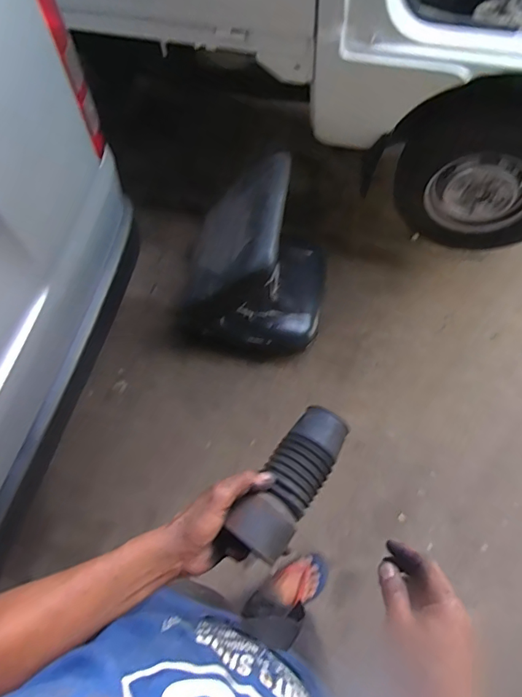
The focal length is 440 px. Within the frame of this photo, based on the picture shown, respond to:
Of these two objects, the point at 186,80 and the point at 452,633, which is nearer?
the point at 452,633

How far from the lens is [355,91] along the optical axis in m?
1.194

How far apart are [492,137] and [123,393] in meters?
1.391

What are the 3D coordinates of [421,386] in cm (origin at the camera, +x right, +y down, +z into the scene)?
(55.1, 13.0, 152.2)

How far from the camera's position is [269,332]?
1.505m

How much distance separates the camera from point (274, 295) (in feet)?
4.966

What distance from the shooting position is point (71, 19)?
52.08 inches

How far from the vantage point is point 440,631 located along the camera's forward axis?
1.307 feet

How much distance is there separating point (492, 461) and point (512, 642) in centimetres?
48.7

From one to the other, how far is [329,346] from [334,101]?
0.752 metres

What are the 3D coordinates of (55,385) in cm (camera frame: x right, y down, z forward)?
(-45.7, 8.1, 98.7)

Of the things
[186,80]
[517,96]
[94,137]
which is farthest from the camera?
[186,80]

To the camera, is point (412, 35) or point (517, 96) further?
point (517, 96)

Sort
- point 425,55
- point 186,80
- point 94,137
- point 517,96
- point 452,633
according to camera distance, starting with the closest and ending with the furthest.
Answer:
point 452,633 → point 94,137 → point 425,55 → point 517,96 → point 186,80

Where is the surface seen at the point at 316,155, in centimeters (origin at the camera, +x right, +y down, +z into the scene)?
(21.4, -74.2, 170.9)

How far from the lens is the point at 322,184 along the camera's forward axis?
5.754 feet

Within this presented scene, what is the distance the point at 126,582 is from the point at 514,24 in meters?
1.408

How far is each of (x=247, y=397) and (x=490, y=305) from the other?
95.9 cm

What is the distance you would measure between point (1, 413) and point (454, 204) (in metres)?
1.383

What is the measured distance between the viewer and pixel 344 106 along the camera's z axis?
1237 mm

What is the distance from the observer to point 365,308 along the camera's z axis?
5.295 feet

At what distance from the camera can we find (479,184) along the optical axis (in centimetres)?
134.8

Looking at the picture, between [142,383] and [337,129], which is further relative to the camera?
[142,383]
